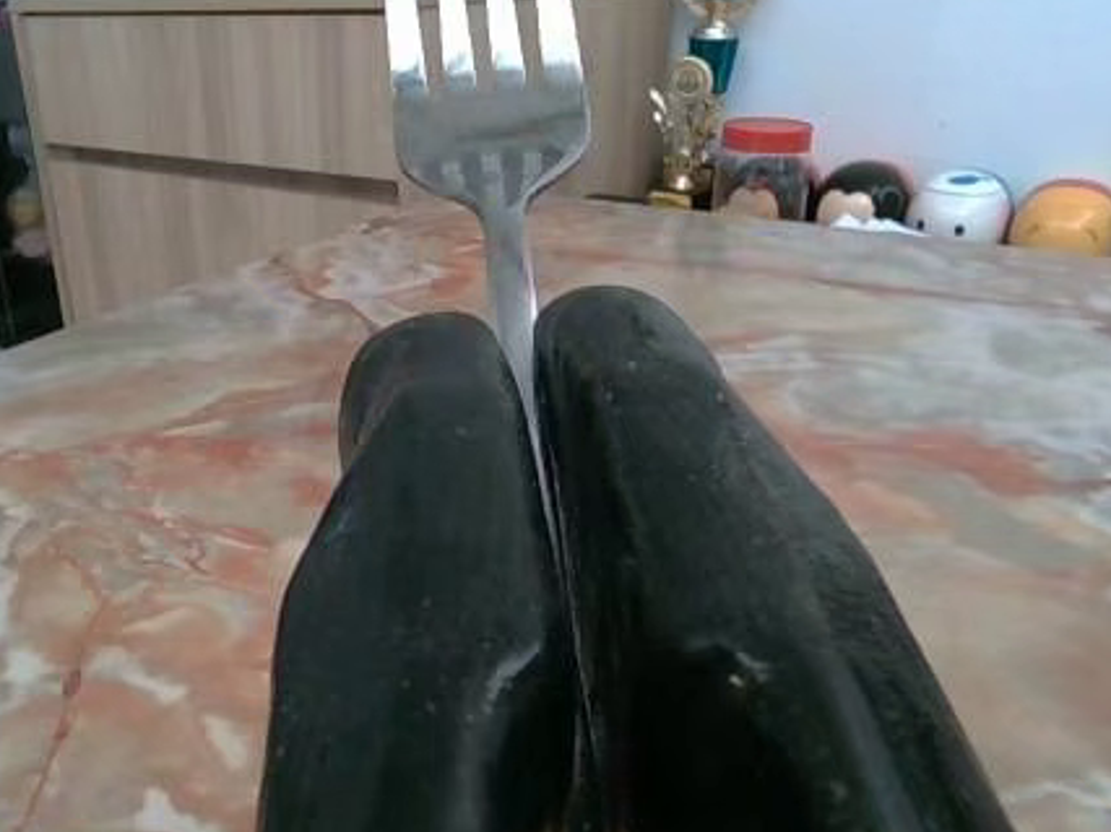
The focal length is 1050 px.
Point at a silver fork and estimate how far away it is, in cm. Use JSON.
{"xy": [485, 149], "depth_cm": 11.8}
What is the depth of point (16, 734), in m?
0.280
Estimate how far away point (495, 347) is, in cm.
9.8
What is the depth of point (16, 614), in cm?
33.3
